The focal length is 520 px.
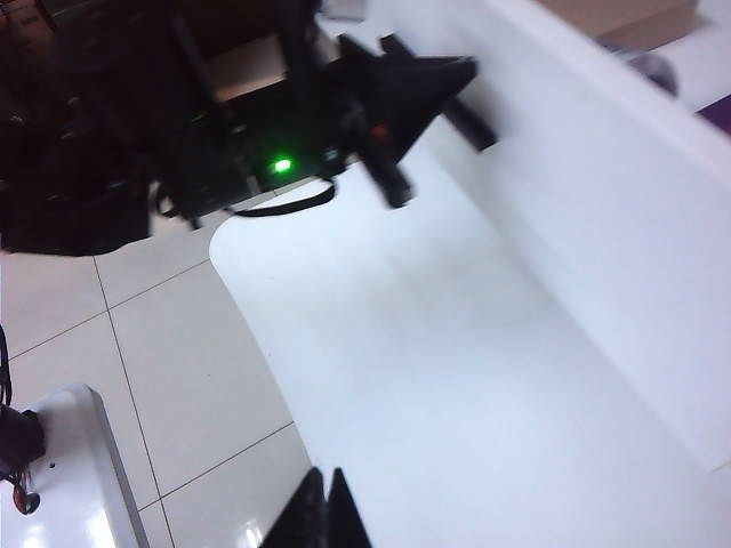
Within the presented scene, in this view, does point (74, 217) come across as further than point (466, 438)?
No

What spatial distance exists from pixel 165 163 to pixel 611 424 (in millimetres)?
399

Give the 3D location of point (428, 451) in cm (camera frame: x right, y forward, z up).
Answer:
(4.9, 44.9, -15.5)

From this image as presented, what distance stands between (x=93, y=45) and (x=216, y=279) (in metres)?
1.376

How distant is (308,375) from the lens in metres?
0.504

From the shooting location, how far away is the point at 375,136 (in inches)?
11.45

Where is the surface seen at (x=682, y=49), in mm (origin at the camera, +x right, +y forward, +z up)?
(302, 506, 217)

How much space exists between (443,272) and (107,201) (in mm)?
345

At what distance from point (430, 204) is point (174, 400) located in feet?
3.427

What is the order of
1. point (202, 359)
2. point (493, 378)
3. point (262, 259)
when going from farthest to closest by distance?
1. point (202, 359)
2. point (262, 259)
3. point (493, 378)

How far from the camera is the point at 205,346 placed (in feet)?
4.706

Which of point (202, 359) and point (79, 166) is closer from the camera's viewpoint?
point (79, 166)

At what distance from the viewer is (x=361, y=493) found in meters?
0.438

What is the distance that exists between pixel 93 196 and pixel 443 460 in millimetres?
333

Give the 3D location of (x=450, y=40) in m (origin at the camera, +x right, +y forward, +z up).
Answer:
(0.053, 0.349, 0.155)

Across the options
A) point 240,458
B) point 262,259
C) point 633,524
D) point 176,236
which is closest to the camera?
point 633,524

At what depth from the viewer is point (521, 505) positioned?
41.7 centimetres

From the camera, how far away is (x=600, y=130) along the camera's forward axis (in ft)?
0.845

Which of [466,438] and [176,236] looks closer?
[466,438]

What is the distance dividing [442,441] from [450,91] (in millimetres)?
289

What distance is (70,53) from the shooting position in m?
0.228

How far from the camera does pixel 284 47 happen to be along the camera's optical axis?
0.842ft

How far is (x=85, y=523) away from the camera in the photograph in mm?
490
